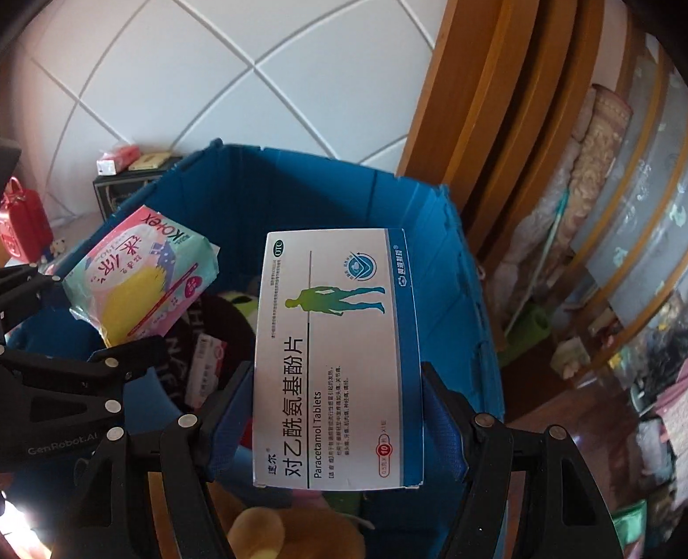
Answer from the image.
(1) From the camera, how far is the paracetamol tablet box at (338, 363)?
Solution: 0.109 metres.
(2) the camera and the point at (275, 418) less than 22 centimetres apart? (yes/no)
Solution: Yes.
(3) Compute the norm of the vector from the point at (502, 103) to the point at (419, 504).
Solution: 0.772 metres.
